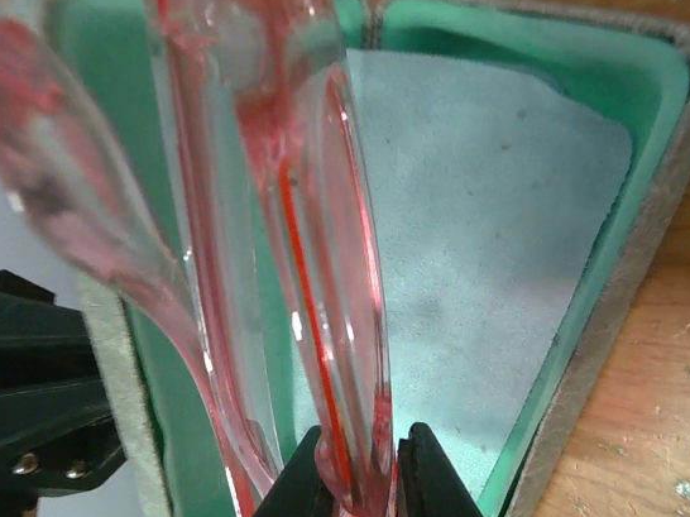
Query: Quick check: how far is the point at (54, 470) from the point at (5, 511) (cm)? Round it.
Result: 3 cm
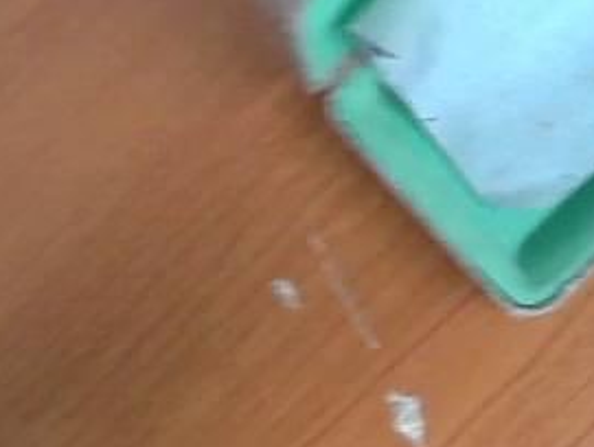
Query: Quick check: how far is the point at (33, 213) from the point at (332, 266) (cm)? Round it.
Result: 7 cm
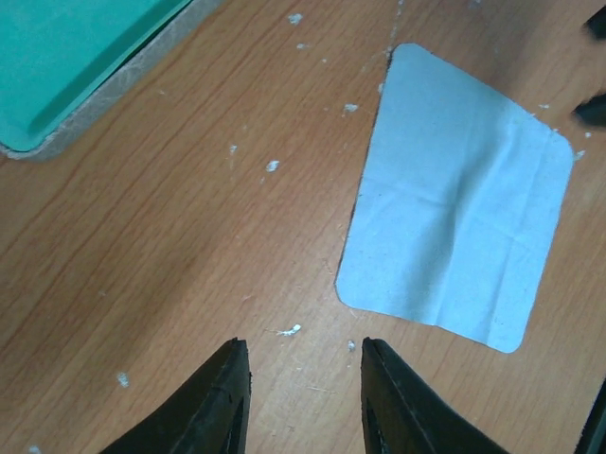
Query: Quick check: how far is the point at (105, 275) from the point at (123, 226) (cm)? Round it.
Result: 2 cm
